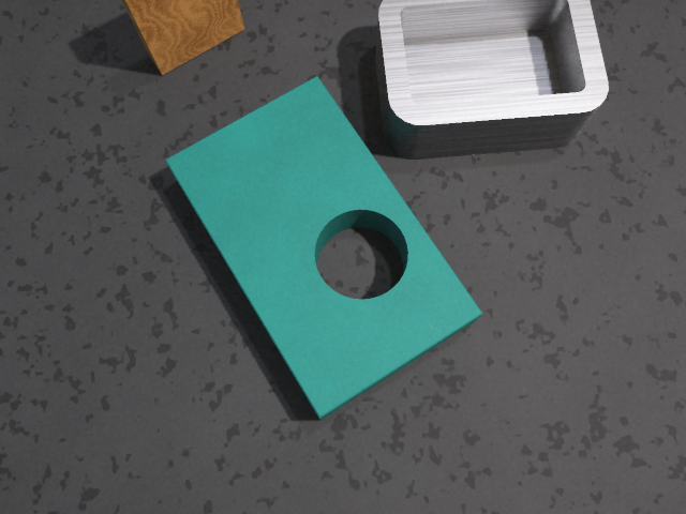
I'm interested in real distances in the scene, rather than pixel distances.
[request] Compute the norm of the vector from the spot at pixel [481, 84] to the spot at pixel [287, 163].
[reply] about 4 inches
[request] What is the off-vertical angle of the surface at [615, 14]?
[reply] about 90°
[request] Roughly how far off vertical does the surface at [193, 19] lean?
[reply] about 0°
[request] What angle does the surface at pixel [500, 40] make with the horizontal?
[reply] about 0°
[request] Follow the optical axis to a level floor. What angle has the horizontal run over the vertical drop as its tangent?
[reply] about 16°
